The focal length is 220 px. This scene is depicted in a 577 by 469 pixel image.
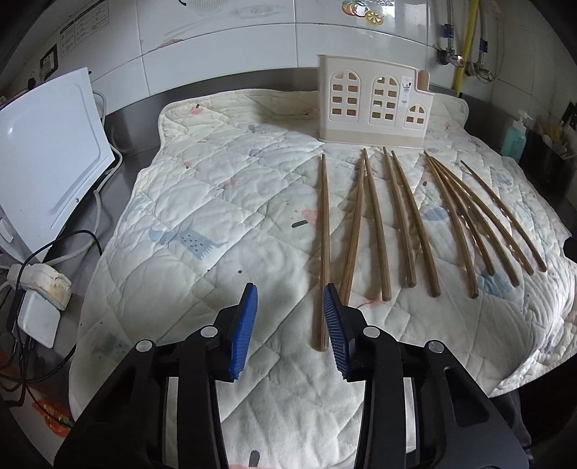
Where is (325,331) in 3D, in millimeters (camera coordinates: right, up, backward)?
(22, -62, -129)

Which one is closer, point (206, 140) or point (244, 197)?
point (244, 197)

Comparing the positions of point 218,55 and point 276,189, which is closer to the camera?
point 276,189

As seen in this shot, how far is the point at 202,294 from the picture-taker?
0.498 ft

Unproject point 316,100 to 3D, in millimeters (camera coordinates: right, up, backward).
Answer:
(52, 264, -384)

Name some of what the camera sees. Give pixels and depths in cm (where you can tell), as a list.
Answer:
- cream utensil holder [373,101]: 27.0 cm
- quilted mat [216,217]: 21.1 cm
- white appliance [47,162]

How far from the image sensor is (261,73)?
35.3 cm

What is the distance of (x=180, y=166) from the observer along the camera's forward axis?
0.972 ft

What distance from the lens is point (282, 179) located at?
0.252 m

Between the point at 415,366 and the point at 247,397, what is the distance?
0.094m

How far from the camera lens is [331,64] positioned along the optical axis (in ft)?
0.783

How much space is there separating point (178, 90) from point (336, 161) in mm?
359

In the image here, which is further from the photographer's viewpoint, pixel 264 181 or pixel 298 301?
pixel 264 181

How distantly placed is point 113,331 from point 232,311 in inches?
4.93

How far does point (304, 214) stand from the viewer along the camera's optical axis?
0.206 metres

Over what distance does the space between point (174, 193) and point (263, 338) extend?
20.9 cm

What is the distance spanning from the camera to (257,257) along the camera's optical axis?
174mm

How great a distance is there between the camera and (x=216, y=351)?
0.069m
